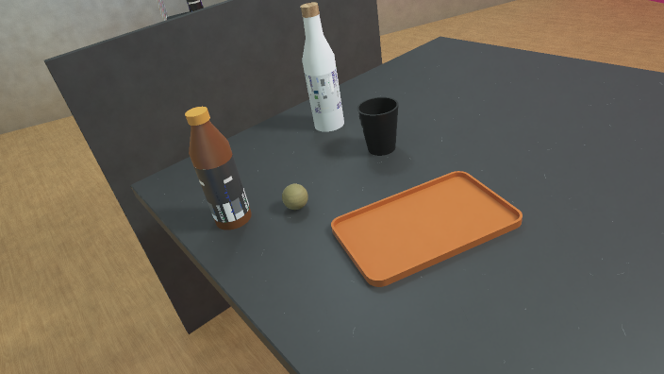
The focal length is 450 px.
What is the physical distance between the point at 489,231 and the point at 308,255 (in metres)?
0.24

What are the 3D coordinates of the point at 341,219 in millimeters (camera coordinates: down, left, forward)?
(47, -14, 648)

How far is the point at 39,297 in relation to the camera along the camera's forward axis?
161.5 cm

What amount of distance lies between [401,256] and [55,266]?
1.68 meters

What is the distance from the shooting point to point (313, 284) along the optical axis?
0.56 meters

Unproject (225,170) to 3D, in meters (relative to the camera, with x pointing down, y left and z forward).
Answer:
(-0.023, 0.148, 0.627)

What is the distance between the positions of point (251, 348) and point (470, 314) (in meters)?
0.95

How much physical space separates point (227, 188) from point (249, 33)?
0.64 m

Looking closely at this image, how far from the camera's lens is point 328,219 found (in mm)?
662

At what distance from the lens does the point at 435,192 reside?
673 mm

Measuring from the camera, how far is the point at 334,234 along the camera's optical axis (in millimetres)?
630

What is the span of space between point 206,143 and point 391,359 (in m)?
0.36

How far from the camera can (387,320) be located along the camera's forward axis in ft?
1.65

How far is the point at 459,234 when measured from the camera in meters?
0.59

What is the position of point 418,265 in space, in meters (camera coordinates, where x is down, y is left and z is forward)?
(0.095, -0.104, 0.548)

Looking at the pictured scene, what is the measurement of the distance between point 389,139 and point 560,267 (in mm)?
339

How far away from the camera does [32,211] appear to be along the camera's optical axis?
6.978 ft

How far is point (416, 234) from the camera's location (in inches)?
23.77
